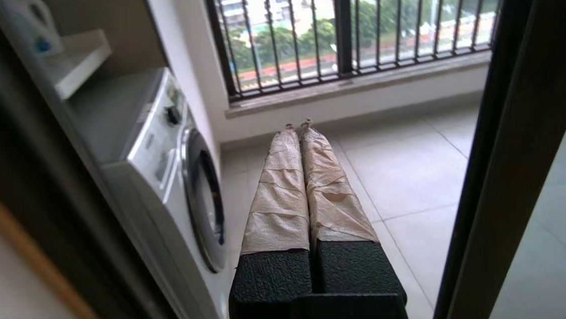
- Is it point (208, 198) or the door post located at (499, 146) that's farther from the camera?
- Point (208, 198).
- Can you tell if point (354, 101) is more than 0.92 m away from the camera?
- Yes.
